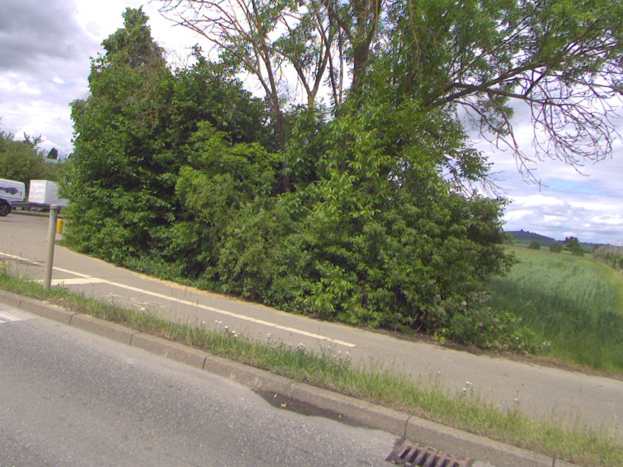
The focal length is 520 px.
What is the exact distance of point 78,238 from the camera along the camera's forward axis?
1409 cm

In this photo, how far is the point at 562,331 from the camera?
12.9 metres

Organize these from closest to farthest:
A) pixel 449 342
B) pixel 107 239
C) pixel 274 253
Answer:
pixel 449 342, pixel 274 253, pixel 107 239

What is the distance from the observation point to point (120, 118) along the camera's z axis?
562 inches

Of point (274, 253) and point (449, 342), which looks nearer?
point (449, 342)

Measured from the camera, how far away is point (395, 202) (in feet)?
41.1

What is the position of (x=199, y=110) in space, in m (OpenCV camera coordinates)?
(-2.95, -3.12, 13.31)

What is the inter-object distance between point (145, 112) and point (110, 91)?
4.28 feet

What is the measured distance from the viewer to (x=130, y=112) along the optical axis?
43.2 ft

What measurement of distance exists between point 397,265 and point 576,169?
457 cm

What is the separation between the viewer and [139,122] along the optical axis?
42.3 feet

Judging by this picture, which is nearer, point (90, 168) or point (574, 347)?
point (574, 347)

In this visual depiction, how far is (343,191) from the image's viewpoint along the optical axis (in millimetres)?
10651

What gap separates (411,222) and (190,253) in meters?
5.32

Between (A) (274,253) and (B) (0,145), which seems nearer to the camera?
(A) (274,253)

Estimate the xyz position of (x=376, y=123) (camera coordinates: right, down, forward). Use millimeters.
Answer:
(1390, -2318, 11444)

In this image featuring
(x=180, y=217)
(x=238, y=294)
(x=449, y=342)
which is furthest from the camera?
(x=180, y=217)

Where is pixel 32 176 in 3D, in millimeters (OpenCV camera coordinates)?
(-25482, -5020, 44608)

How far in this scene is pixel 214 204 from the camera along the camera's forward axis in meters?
11.4

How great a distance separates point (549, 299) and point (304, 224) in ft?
39.8

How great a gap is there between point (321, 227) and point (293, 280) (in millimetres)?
1225

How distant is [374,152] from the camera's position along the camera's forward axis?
34.7 feet

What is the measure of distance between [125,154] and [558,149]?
32.6 ft
